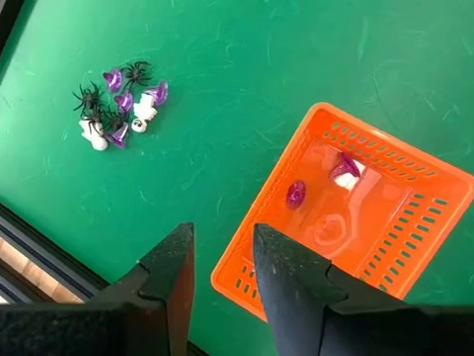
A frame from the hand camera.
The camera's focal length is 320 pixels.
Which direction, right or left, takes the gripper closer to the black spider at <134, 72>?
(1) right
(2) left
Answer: 2
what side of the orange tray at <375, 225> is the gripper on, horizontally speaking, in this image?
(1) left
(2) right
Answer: 1
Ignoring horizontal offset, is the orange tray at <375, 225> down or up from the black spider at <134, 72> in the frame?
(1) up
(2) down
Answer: 2
